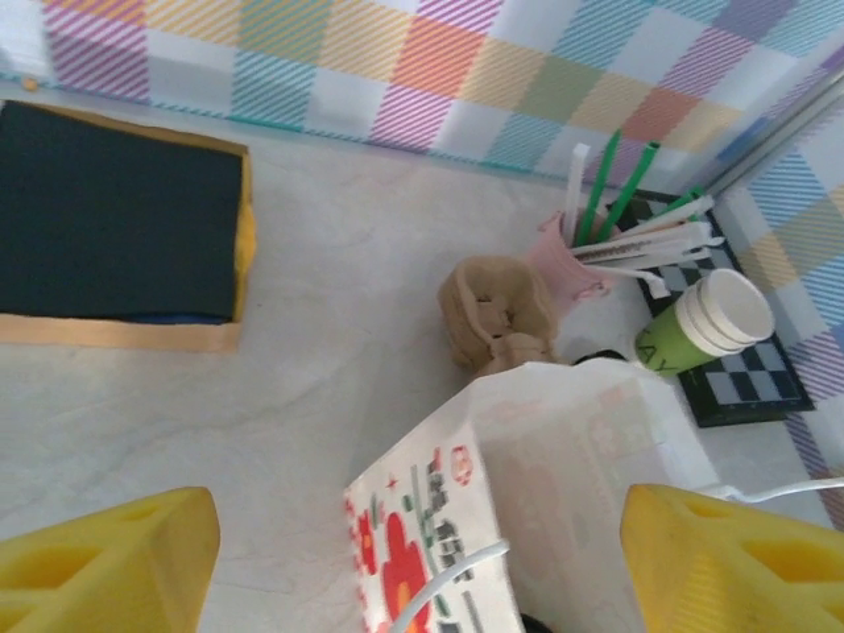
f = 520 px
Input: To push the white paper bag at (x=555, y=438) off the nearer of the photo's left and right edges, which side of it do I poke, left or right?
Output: left
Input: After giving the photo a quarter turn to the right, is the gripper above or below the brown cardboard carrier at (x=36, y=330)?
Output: below
